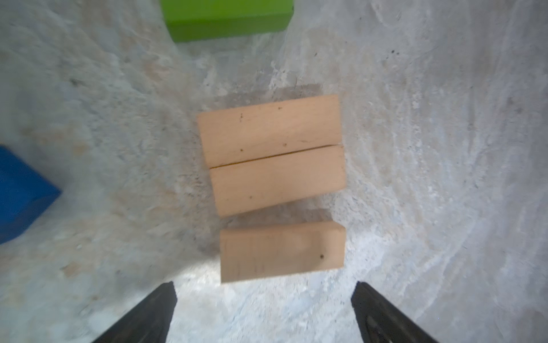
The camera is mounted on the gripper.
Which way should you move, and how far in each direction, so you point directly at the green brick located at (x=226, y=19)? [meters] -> left: 0.016, up: 0.111
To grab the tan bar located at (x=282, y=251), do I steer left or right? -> right
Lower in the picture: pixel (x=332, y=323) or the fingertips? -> pixel (x=332, y=323)
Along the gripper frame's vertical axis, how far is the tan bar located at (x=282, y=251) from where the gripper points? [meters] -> up: 0.006
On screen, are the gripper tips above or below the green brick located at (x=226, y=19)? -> below
